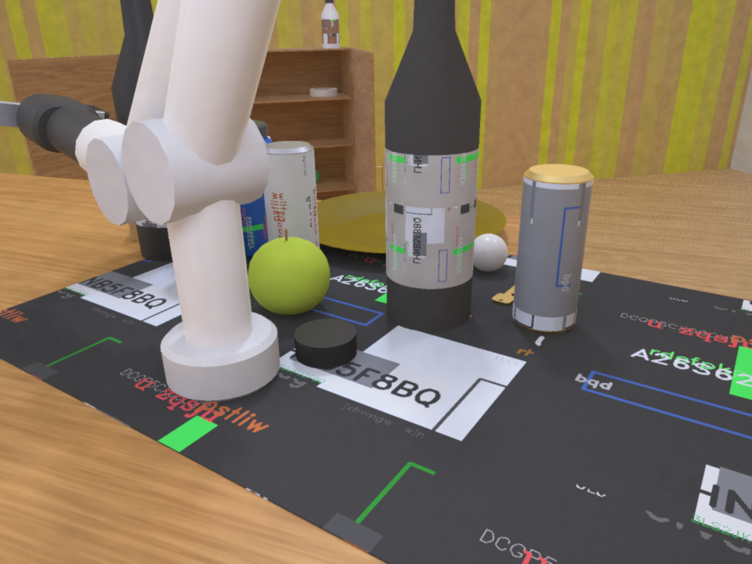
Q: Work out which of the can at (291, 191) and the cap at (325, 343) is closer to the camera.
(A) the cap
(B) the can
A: (A) the cap
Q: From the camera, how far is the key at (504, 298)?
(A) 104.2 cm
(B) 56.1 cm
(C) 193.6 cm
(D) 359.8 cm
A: (B) 56.1 cm
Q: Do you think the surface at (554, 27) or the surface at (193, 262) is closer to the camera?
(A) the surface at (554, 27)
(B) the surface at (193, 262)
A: (B) the surface at (193, 262)
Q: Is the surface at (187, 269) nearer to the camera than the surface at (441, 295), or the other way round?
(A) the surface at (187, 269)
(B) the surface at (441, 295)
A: (A) the surface at (187, 269)
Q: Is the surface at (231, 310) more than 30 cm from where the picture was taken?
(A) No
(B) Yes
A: (B) Yes
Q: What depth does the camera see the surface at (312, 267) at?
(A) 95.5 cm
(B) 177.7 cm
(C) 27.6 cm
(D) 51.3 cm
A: (D) 51.3 cm
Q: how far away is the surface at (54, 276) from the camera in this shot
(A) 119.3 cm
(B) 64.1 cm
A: (B) 64.1 cm
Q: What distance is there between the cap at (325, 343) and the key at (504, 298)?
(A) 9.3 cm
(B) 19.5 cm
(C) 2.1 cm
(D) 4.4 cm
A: (B) 19.5 cm
